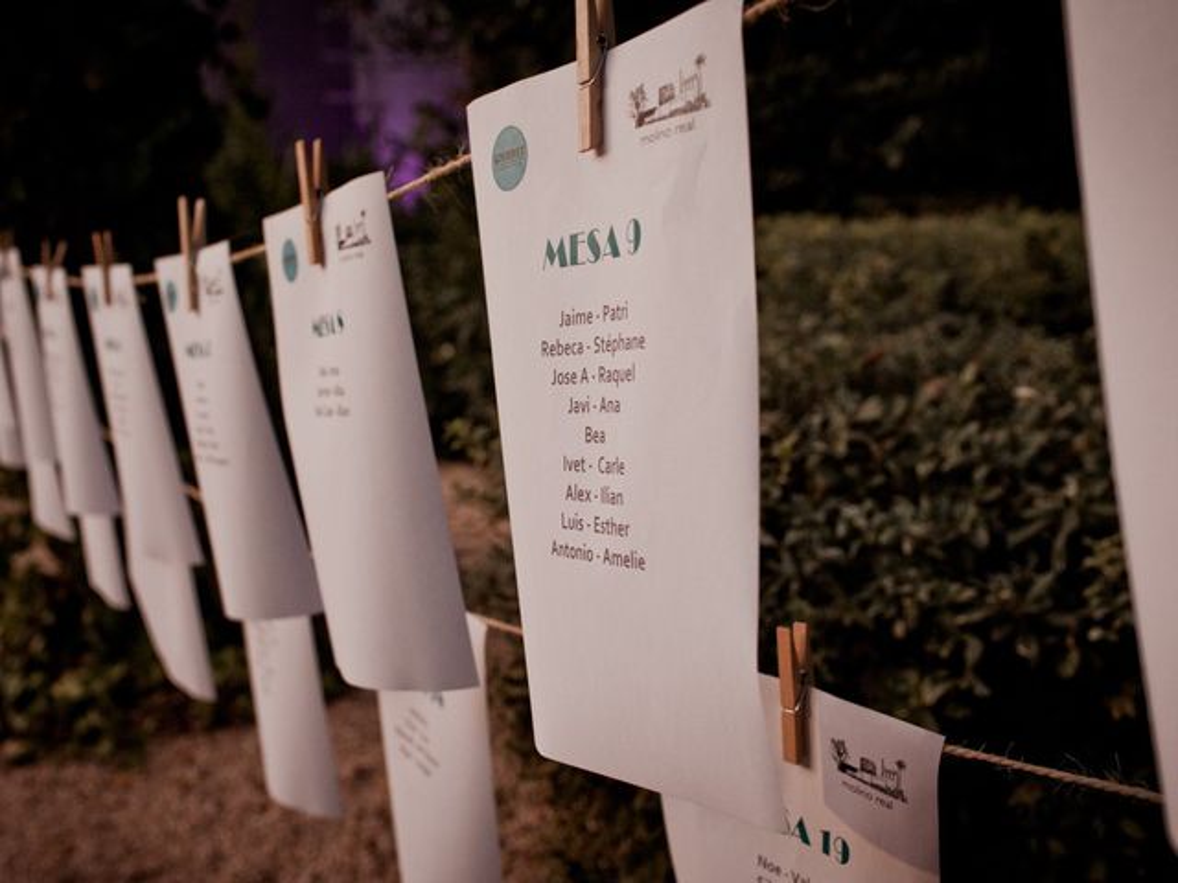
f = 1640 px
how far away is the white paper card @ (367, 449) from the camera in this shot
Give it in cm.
about 95.2cm

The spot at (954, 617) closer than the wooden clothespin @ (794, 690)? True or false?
false

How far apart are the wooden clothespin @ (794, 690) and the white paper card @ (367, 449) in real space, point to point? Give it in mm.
about 290mm

